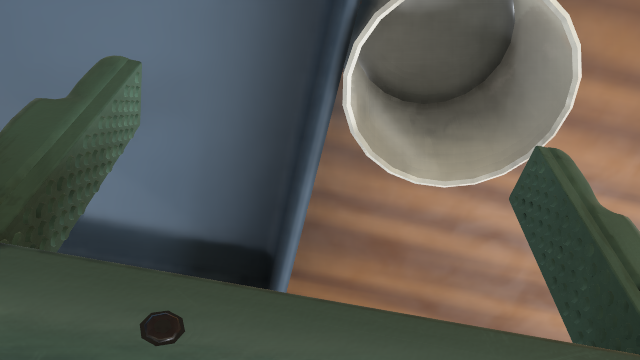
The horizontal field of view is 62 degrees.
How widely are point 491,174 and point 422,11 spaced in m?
0.071

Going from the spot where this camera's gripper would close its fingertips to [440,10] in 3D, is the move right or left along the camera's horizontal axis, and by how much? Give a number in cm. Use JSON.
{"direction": "right", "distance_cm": 4.1}

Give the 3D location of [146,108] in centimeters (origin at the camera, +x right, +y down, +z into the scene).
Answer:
(-7.5, -3.1, 23.0)

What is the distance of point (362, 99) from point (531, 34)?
0.210 feet

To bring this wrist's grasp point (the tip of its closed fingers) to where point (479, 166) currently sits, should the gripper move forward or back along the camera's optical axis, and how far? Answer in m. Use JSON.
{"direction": "forward", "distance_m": 0.032}

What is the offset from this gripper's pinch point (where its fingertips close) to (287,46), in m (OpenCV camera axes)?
(-0.018, -0.040, 0.060)

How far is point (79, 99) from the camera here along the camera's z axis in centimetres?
11.7

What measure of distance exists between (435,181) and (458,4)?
0.073 m

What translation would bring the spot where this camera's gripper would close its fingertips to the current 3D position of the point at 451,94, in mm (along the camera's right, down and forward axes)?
(50, -23, 72)

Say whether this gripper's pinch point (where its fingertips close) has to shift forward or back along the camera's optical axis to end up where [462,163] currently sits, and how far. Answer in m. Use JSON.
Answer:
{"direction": "forward", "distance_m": 0.036}

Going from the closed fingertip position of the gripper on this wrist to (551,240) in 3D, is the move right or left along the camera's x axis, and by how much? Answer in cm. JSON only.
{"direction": "right", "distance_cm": 5.3}

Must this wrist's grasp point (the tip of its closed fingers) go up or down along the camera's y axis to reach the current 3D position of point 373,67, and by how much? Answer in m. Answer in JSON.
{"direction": "up", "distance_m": 0.033}

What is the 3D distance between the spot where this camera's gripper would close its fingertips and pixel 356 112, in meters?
0.027

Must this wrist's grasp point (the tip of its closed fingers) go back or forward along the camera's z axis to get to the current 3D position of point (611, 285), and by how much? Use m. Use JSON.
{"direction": "back", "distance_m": 0.043}

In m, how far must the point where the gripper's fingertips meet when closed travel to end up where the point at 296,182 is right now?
0.068

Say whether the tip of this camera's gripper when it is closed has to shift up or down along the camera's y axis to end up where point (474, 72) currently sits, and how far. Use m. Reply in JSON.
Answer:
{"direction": "up", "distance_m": 0.031}

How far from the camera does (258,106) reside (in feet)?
0.747

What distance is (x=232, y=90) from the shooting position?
224mm

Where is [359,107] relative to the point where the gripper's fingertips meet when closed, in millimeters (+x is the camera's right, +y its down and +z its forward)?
(9, -12, 34)

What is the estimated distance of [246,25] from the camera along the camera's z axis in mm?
208
